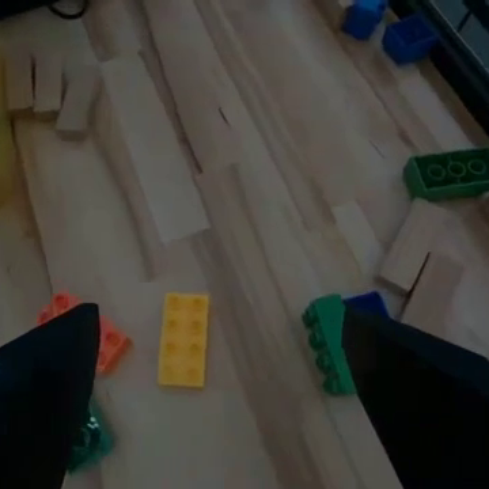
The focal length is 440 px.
closest to fingertips between the yellow brick at <185, 310> and the green block at <459, 174> = the yellow brick
